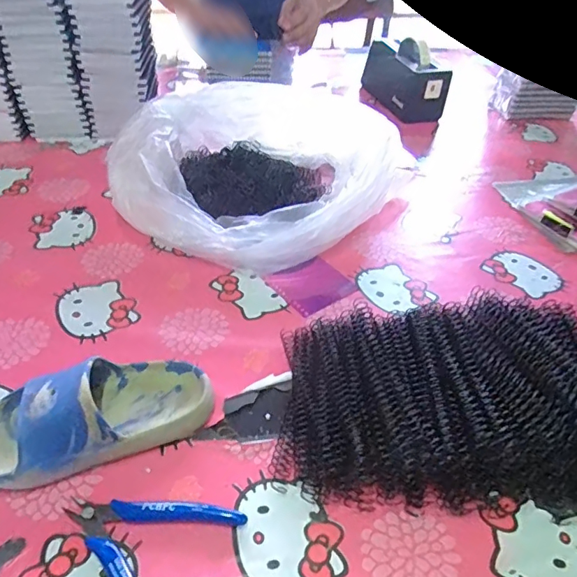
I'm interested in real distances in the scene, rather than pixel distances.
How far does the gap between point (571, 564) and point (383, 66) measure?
86.4 centimetres

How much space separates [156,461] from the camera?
38.6 cm

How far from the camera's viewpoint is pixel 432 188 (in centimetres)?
72.1

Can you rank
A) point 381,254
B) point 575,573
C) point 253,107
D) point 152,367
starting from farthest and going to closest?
point 253,107 > point 381,254 > point 152,367 > point 575,573

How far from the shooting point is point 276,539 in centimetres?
34.5

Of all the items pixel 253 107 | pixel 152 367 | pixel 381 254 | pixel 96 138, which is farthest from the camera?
pixel 96 138

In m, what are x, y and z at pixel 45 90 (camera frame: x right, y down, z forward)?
(-0.360, -0.293, 0.730)

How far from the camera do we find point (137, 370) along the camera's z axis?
428 millimetres

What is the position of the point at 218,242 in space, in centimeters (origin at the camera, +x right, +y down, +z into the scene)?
(-7.6, -5.1, 54.1)

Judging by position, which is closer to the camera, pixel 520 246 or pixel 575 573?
pixel 575 573

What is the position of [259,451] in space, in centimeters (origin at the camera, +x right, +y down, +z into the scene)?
(-2.3, 13.1, 39.5)

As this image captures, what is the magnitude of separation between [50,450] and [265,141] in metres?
0.486

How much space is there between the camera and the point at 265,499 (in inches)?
14.42

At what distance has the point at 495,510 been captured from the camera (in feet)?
1.195

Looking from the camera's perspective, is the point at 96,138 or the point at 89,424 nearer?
the point at 89,424

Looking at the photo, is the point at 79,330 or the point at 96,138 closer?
the point at 79,330

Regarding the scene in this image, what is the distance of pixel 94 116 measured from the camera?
760mm

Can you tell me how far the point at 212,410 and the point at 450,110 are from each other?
2.952 feet

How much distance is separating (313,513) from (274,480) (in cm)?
3.8

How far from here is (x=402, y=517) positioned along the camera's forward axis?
360 millimetres

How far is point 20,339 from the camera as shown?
1.545ft

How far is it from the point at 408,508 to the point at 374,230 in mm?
367

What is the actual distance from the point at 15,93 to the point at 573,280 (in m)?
0.802
